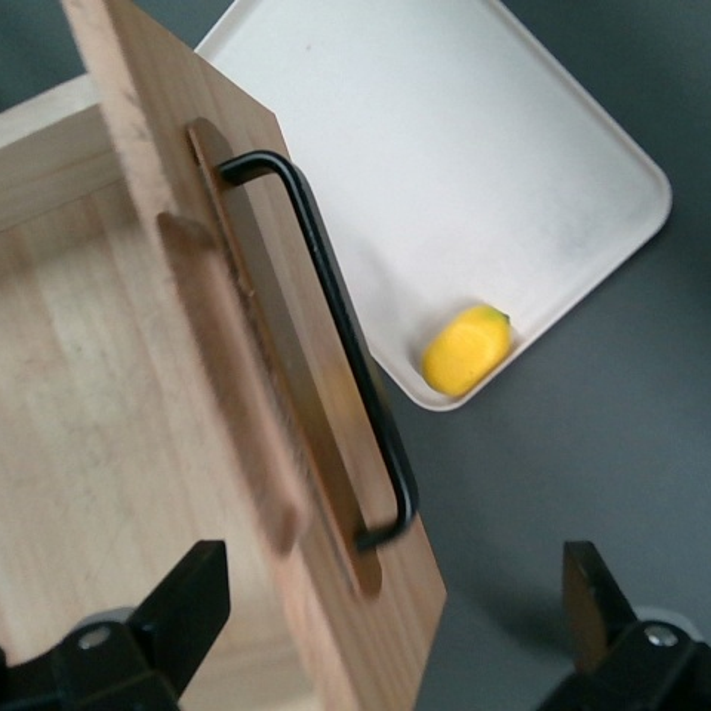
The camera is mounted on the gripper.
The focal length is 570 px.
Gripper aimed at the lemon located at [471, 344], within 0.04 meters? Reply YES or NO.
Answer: NO
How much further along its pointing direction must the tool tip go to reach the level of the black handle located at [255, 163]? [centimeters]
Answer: about 7.0 centimeters
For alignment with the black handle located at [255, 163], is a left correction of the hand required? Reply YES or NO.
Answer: YES
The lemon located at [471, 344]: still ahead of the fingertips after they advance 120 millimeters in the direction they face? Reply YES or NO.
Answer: YES
